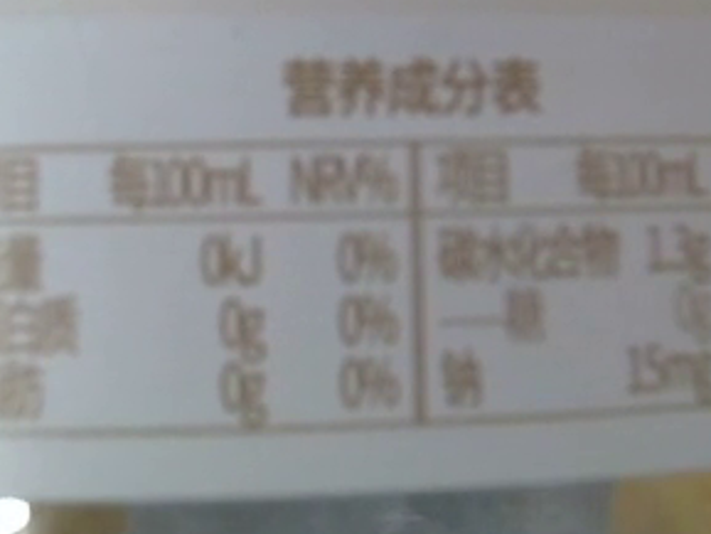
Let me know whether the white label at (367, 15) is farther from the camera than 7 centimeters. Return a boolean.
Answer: False
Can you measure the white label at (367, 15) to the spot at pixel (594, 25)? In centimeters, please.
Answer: Around 1.5 centimeters, point to point.
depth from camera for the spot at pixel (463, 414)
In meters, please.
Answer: Its depth is about 0.058 meters.
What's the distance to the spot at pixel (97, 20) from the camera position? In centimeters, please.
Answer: It's about 5.6 centimeters away.
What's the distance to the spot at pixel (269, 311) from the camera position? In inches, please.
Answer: The spot at pixel (269, 311) sits about 2.2 inches away.
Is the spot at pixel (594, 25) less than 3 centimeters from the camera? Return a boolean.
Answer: False
